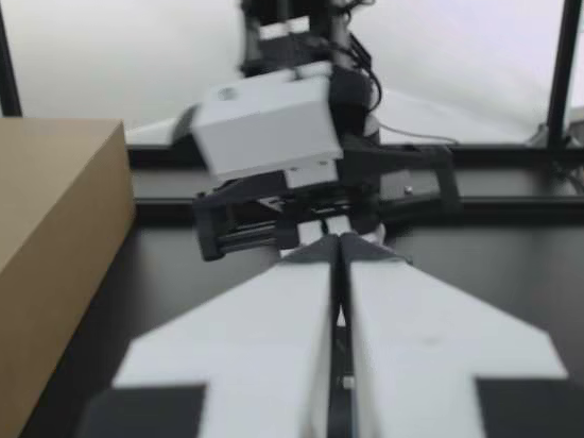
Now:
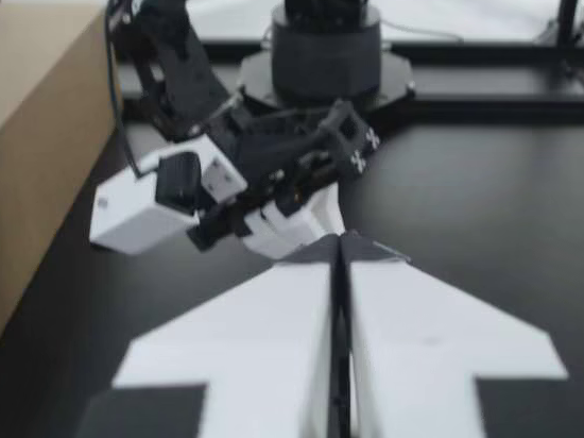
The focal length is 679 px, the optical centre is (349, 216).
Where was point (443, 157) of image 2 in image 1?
[442, 258]
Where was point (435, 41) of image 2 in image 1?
[433, 145]
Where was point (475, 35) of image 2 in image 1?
[470, 138]
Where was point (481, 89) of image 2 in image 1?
[477, 191]
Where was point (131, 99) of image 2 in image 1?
[144, 204]
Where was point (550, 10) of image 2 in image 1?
[540, 114]
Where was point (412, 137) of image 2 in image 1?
[412, 238]
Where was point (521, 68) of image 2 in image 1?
[515, 170]
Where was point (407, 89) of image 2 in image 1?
[406, 192]
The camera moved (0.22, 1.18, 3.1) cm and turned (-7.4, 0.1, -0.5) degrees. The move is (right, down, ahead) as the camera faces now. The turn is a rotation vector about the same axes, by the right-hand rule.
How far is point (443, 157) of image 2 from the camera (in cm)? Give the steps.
Match in image 1: (442, 258)
Lens distortion: small
Corrected for the turn = (442, 258) rotated by (7.4, -0.1, 0.5) degrees = (441, 171)
Disparity in y = 171 − 157 = 14 px
Pixels from centre = 171 − 216 = -45 px
Depth = (focal length × move down − pixels from centre × move ahead) ÷ disparity = (679 × 1.18 − (-45) × 3.1) ÷ 14 = (801.22 − (-139.5)) ÷ 14 = 940.72 ÷ 14 = 67.2 cm
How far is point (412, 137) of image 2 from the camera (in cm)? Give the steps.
Match in image 1: (412, 238)
Lens distortion: small
Corrected for the turn = (412, 238) rotated by (7.4, -0.1, 0.5) degrees = (411, 151)
Disparity in y = 151 − 137 = 14 px
Pixels from centre = 151 − 216 = -65 px
Depth = (focal length × move down − pixels from centre × move ahead) ÷ disparity = (679 × 1.18 − (-65) × 3.1) ÷ 14 = (801.22 − (-201.5)) ÷ 14 = 1002.72 ÷ 14 = 71.6 cm
